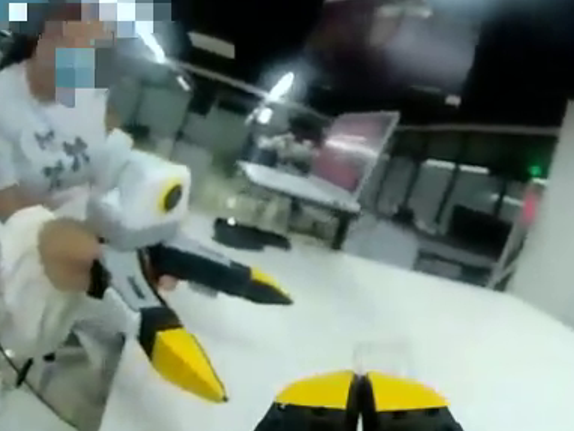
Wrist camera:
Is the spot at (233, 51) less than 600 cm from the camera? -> yes
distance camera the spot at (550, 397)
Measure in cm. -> 28.4 cm
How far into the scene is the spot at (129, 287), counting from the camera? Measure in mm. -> 187 mm
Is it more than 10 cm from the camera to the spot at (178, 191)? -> yes
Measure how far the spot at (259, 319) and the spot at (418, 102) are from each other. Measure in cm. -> 60.1 cm
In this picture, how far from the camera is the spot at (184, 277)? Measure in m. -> 0.273 m
